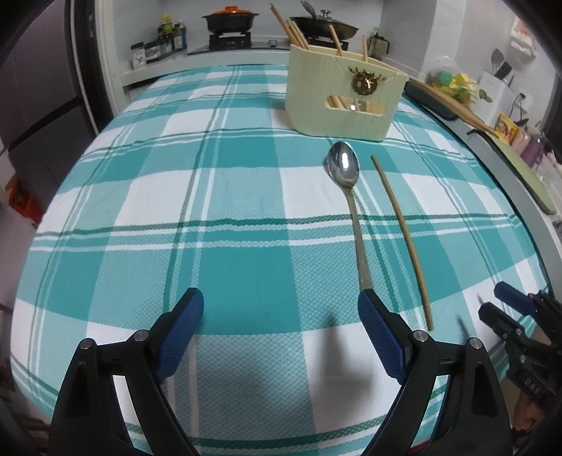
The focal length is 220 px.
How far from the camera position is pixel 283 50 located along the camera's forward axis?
1.917 feet

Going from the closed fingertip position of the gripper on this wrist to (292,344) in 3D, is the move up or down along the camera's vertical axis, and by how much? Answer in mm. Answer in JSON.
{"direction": "down", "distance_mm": 40}

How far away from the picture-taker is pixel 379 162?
0.263 m

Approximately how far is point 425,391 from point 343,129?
31.2cm

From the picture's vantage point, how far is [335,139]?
283 millimetres

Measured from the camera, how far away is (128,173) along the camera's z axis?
220 millimetres

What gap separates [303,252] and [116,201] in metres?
0.210

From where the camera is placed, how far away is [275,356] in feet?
0.406

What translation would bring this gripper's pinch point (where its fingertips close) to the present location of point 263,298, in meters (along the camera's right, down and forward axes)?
(-0.011, 0.012, 0.018)

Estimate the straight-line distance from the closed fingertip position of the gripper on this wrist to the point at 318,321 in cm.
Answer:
4.0

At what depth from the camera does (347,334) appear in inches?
5.28

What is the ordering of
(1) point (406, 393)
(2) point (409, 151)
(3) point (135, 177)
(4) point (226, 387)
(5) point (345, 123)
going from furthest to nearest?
(2) point (409, 151)
(5) point (345, 123)
(3) point (135, 177)
(4) point (226, 387)
(1) point (406, 393)

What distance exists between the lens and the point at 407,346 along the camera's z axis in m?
0.064

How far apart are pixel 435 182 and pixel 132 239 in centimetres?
38.8

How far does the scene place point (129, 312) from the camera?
12.9 centimetres

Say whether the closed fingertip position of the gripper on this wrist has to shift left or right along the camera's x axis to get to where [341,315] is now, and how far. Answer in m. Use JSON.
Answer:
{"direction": "right", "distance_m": 0.045}

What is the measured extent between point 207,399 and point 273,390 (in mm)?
43

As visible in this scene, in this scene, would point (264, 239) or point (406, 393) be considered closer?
point (406, 393)

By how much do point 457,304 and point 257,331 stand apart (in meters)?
0.185

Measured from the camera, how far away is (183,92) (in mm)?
399

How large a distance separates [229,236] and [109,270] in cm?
11.7

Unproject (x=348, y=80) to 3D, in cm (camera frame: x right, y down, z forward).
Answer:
(8.8, -19.2, 21.5)

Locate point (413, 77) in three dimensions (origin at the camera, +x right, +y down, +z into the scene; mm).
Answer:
(633, -732, 679)

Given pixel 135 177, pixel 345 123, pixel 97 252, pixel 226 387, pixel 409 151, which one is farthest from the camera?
pixel 409 151

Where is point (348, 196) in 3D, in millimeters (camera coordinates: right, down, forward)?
(71, -37, 213)

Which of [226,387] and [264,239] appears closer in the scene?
[226,387]

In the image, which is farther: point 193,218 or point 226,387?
point 193,218
